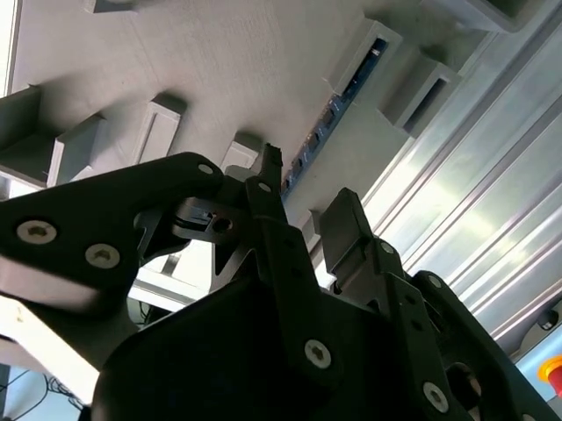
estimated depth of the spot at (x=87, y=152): 7.7 inches
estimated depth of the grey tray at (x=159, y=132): 7.5 inches
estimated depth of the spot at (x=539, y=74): 7.4 inches
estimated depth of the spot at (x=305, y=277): 3.3 inches
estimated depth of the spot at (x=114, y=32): 6.8 inches
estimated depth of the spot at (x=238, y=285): 3.2 inches
